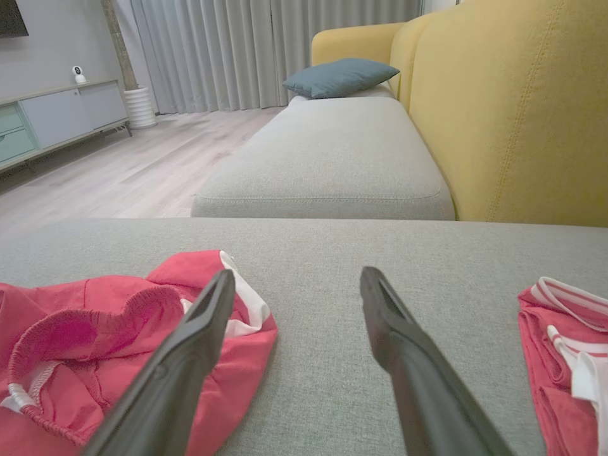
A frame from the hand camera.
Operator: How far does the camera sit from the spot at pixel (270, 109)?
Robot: 358.4 centimeters.
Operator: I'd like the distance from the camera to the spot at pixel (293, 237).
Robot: 41.2 centimeters.
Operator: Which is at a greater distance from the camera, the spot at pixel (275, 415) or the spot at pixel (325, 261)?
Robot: The spot at pixel (325, 261).
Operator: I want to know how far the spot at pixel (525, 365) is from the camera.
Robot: 22.2 centimeters.
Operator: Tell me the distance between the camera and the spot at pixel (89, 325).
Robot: 22.2 centimeters.
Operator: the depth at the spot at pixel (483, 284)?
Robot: 30.1 centimeters.
